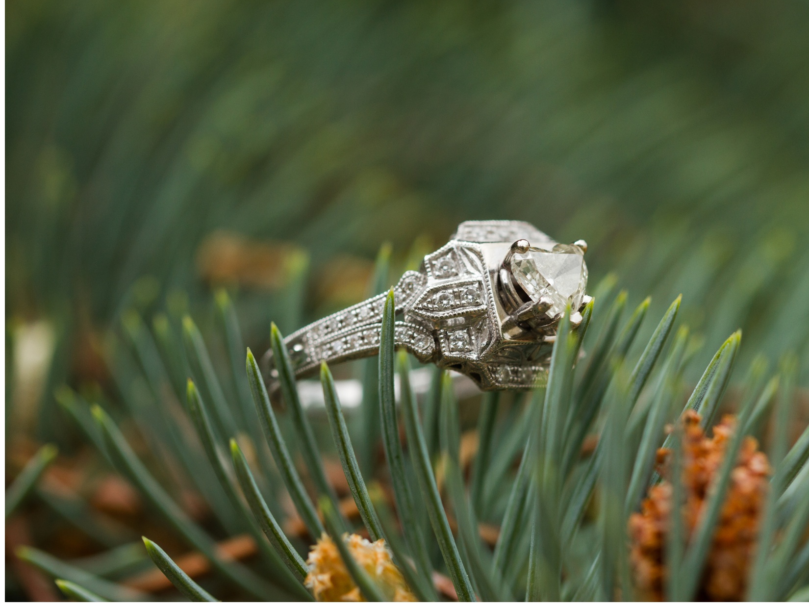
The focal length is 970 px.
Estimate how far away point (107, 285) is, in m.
0.086
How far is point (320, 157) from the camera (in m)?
0.099
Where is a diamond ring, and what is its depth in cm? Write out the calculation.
Position in the image: (464, 308)
Edges: (263, 361), (587, 277)
Size in the image = √((587 − 263)² + (361 − 277)²) = 335 px
True size ≈ 2.3 cm
Depth = focal length × true size ÷ size in the image = 970 × 2.3 ÷ 335 = 6.7 cm
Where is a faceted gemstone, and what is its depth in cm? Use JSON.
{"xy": [552, 275], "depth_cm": 6.4}
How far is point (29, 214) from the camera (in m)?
0.085
